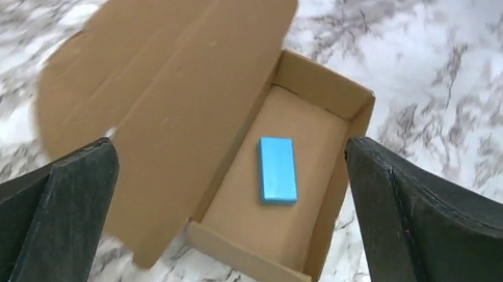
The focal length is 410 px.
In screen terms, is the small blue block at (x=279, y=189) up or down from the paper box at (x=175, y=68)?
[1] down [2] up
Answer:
1
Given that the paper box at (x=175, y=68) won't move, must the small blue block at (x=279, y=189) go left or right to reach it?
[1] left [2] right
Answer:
1
